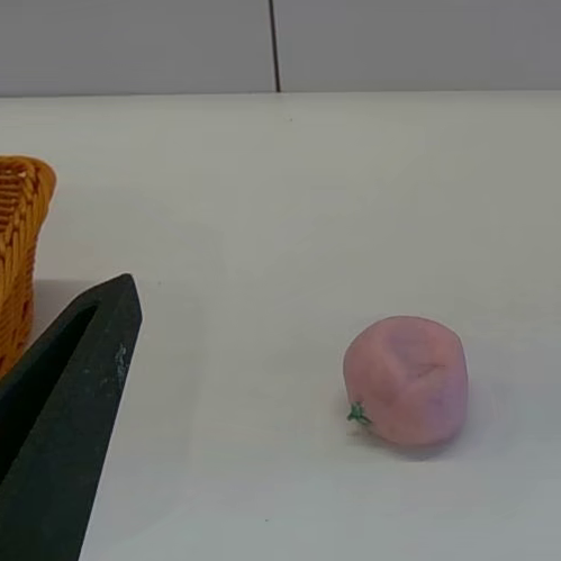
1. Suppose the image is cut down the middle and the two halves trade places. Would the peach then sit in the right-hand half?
no
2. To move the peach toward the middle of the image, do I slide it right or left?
left
